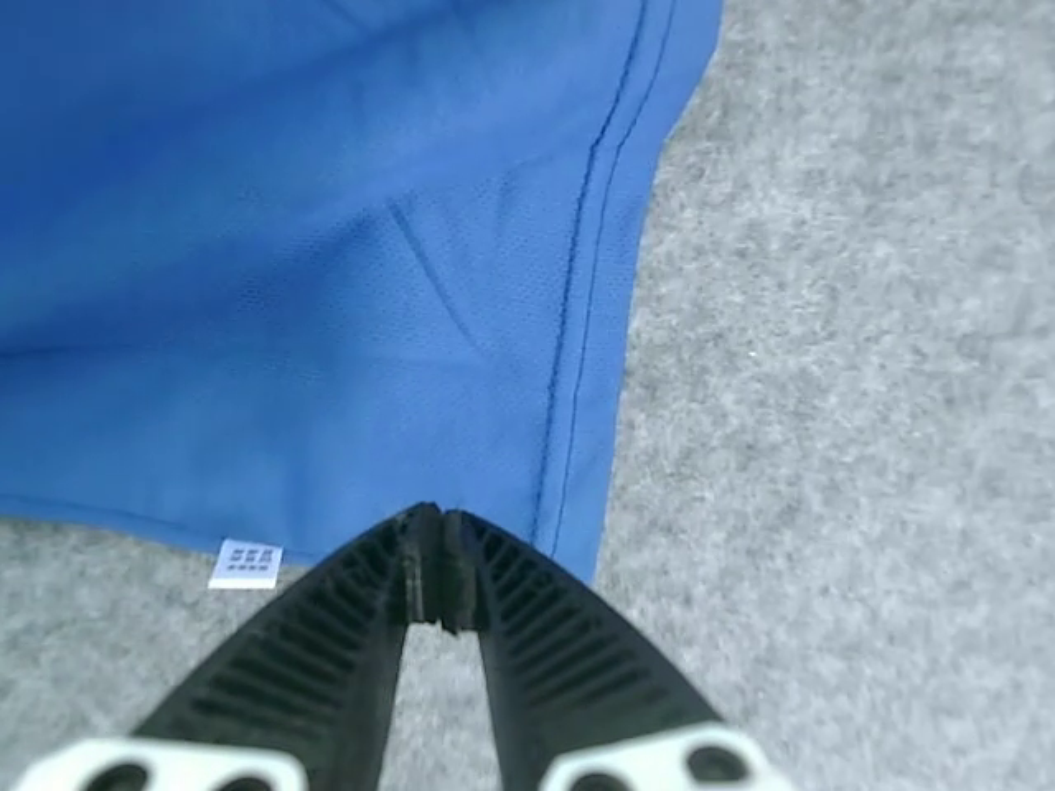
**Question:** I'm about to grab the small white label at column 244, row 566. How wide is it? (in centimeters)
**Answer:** approximately 1.5 cm

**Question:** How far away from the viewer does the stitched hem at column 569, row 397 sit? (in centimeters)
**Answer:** approximately 18.2 cm

